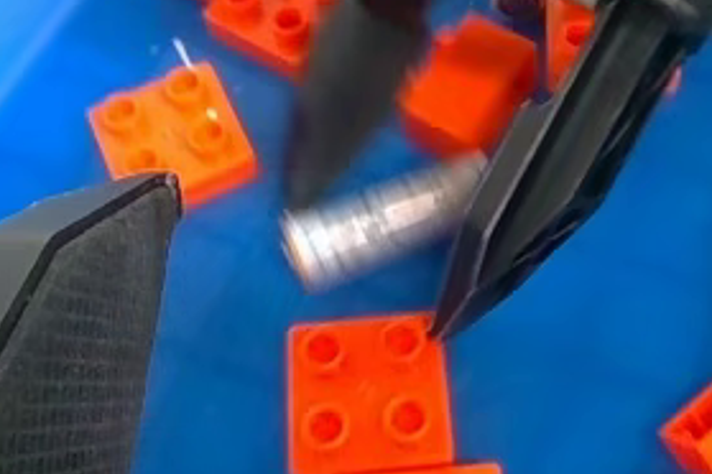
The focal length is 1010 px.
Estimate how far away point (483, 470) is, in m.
0.184
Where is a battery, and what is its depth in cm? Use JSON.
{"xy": [378, 217], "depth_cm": 21.9}
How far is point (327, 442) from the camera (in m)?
0.192
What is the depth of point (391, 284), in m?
0.219
